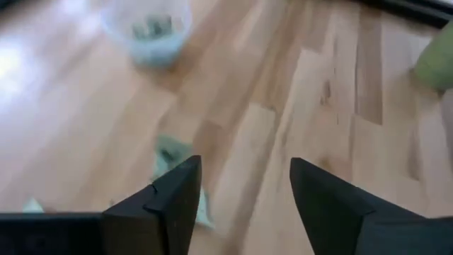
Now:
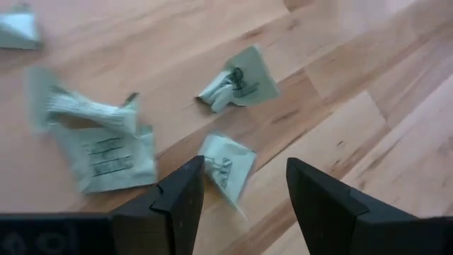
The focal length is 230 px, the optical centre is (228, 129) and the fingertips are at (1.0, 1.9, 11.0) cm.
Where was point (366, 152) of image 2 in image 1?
[274, 137]
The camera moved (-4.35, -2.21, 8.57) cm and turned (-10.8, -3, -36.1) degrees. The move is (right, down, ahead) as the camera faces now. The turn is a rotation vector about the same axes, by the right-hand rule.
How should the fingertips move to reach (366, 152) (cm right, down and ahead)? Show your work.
Same point in image 1: (274, 137)
Lens distortion: small
Without the rotation = (274, 137) rotated by (10.8, 3, 36.1) degrees = (285, 126)
Parallax in x = 285 - 366 = -81 px
Pixels from centre = 285 - 228 = 57 px
Depth = (focal length × move right - pixels from centre × move ahead) / parallax = (230 × (-4.35) - 57 × 8.57) / (-81) = (-1000.5 - 488.49) / (-81) = -1488.99 / (-81) = 18.4 cm
Right of the camera ≈ 11.2 cm
Down from the camera ≈ 1.9 cm
From the fingertips = (right, down, depth) - fingertips = (11.2, 1.9, 18.4) - (1.0, 1.9, 11.0) = (10.2, 0.0, 7.4) cm
Would the fingertips close on that exact spot? no
